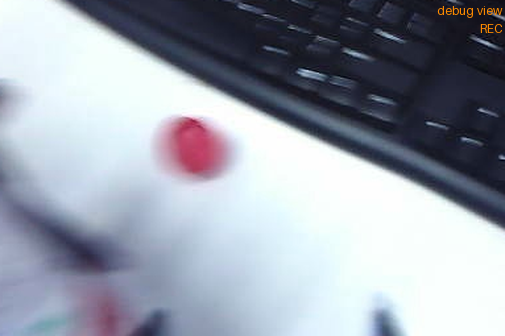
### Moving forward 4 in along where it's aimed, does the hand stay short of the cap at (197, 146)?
Yep

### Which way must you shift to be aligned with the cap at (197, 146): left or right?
Left

